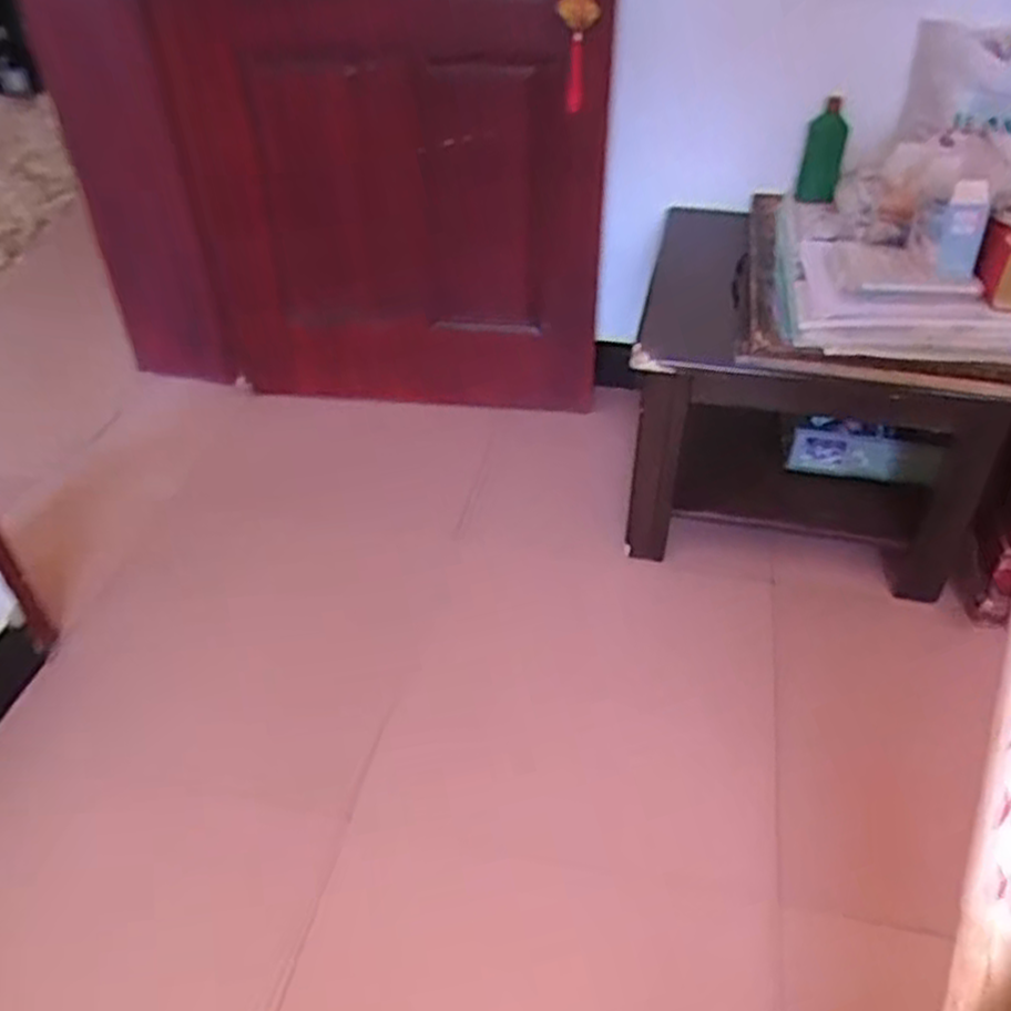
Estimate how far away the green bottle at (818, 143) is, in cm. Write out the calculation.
Opposite edges: (836, 94), (812, 203)
True span ≈ 18.9 cm
Apparent span = √((836 − 812)² + (203 − 94)²) = 112 px
Focal length ≈ 880 px
Depth = focal length × true span / apparent span = 880 × 18.9 / 112 = 148.5 cm
